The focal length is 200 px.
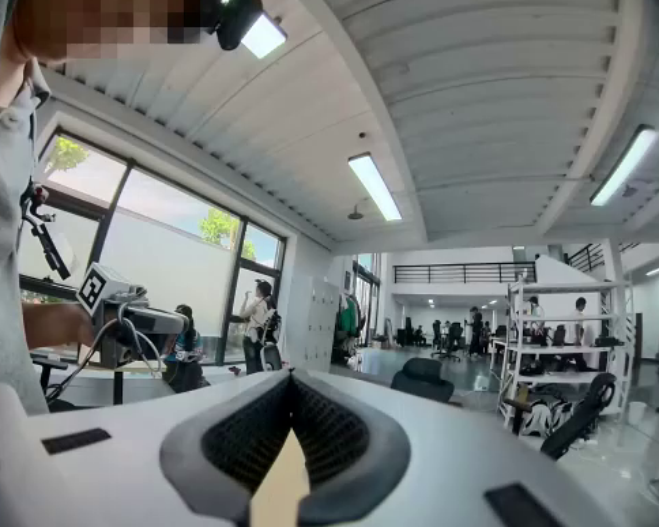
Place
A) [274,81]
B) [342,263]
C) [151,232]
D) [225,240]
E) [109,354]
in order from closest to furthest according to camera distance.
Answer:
[109,354]
[274,81]
[151,232]
[225,240]
[342,263]

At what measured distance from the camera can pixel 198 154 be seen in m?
1.800

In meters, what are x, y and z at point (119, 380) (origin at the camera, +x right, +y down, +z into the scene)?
(-1.469, 0.850, 0.873)

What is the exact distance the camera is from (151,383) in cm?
137.9

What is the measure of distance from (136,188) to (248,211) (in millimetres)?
1455

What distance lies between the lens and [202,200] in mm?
2291

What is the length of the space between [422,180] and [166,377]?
11.309 ft

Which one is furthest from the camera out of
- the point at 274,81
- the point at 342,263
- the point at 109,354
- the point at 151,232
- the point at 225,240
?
the point at 342,263

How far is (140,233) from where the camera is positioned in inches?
65.41

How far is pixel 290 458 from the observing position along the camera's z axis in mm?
530

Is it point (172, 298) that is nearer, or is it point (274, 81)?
point (274, 81)

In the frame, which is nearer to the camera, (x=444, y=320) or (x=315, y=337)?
(x=315, y=337)

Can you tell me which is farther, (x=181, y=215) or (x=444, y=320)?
(x=444, y=320)

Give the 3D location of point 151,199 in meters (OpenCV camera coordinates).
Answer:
(-1.975, -0.763, 1.760)

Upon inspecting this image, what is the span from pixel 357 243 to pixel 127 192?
3742 millimetres

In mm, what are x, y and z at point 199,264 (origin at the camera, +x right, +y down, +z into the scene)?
(-1621, 8, 2260)

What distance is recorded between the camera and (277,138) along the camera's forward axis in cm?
180.1

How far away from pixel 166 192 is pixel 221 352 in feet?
7.141

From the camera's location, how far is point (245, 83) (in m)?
1.220

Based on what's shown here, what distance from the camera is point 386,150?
1.903 metres

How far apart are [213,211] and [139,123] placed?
1405 mm

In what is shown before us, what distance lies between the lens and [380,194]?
2.031 metres

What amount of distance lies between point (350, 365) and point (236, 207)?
352.4 centimetres
